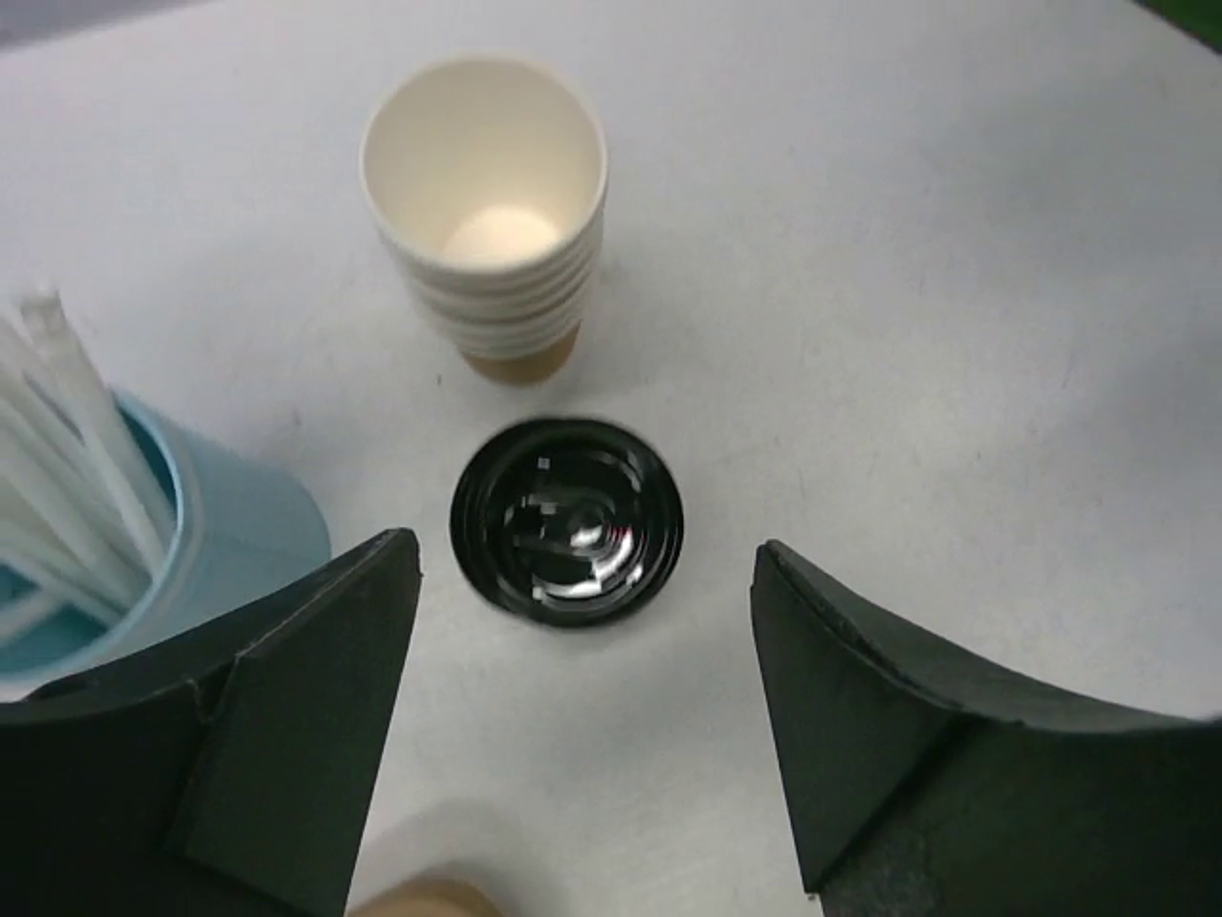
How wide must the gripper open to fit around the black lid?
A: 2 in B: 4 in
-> B
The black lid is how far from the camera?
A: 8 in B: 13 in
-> B
